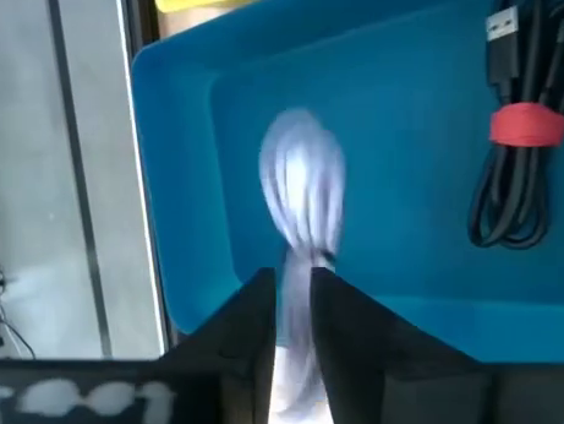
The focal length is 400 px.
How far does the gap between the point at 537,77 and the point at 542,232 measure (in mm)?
72

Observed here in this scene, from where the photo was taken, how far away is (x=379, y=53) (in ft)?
0.769

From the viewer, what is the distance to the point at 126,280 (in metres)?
1.675

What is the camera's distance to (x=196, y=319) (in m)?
0.270

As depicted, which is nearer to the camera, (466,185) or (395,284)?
(466,185)

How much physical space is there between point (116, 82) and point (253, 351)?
1659 millimetres

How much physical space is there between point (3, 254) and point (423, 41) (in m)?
2.599

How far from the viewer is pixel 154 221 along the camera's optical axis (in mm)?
254

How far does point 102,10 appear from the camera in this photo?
1.480 meters

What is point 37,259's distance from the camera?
2.002 metres

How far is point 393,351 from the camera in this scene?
0.208 ft

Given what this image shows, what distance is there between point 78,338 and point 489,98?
2184 millimetres

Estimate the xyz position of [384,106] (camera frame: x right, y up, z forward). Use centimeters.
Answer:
(6.0, 6.2, 23.8)

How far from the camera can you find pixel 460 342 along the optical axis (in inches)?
7.83

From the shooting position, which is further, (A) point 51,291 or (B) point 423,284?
(A) point 51,291

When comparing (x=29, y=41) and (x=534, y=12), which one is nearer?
(x=534, y=12)

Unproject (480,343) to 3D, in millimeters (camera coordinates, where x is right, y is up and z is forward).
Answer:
(95, -64, 195)
